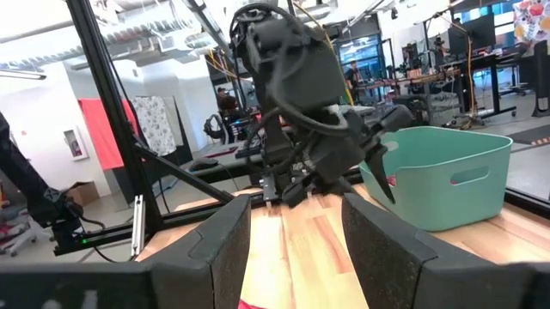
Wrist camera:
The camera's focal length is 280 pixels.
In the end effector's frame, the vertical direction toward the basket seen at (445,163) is down.
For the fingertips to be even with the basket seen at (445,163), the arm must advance 267 millimeters.
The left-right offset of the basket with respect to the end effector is 234 millimeters to the right.
